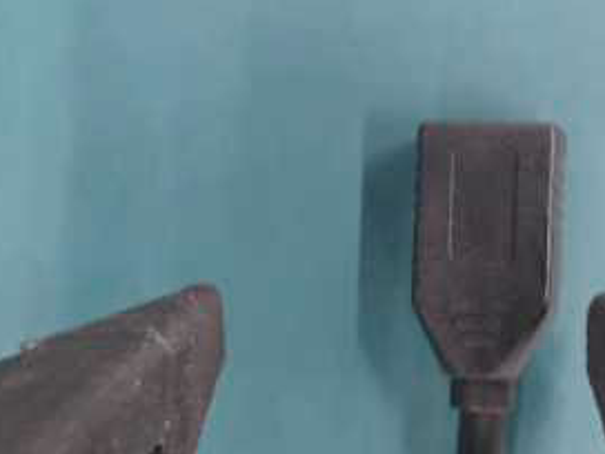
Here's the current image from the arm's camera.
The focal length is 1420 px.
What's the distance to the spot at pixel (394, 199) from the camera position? approximately 7 in
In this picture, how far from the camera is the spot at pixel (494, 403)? approximately 7 in
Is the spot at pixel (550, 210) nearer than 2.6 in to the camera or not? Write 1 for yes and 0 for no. 0
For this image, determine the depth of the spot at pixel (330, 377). approximately 7 in
